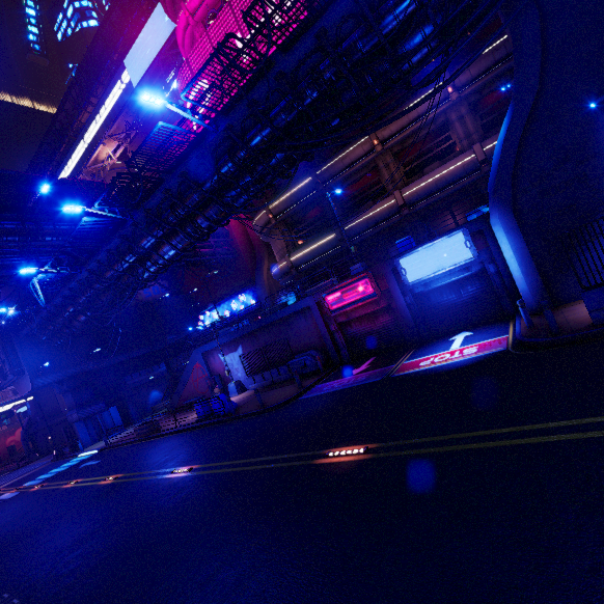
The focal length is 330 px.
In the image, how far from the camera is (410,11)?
11.0m

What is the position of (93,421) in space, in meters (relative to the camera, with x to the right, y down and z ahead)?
(-21.13, 12.25, 33.65)

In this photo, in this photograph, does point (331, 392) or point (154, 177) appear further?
point (154, 177)

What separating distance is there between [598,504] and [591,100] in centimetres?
1389

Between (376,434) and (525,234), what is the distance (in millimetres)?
10490

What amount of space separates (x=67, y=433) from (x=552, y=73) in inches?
1789

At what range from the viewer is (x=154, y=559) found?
22.6 ft

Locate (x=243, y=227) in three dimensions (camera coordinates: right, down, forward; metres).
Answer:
(-7.62, -9.62, 43.89)

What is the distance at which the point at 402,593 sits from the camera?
12.6ft

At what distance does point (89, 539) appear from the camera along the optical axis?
31.1 feet

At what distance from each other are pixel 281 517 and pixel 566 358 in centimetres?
803

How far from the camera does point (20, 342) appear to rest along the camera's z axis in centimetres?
3136

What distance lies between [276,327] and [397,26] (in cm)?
1727

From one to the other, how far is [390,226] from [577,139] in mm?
12517

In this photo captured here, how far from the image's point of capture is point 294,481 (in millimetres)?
7868

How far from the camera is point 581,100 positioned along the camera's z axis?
11.9 metres

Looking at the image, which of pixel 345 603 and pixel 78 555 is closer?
pixel 345 603

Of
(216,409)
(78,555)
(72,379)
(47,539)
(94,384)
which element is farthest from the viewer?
(94,384)

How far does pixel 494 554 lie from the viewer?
12.6 feet

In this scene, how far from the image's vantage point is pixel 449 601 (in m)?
3.52

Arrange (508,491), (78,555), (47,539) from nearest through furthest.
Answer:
(508,491) < (78,555) < (47,539)

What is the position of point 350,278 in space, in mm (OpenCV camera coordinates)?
(2853, -1338, 19524)

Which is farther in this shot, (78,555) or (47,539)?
(47,539)
